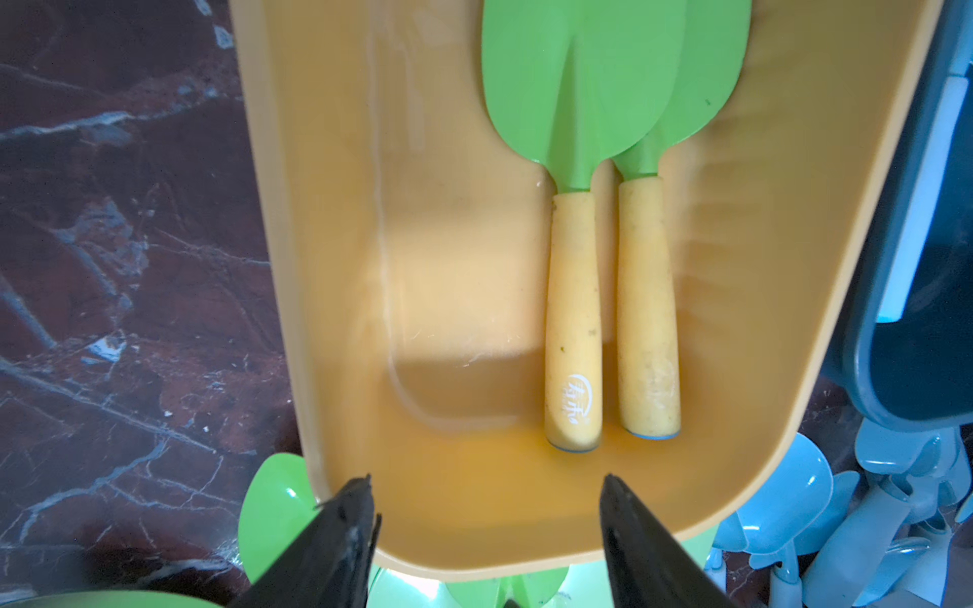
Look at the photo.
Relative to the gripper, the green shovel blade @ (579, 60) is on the right.
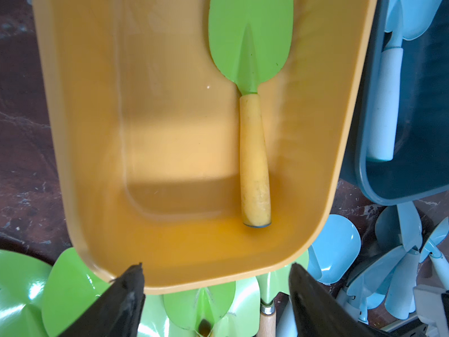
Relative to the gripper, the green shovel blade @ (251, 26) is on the right.
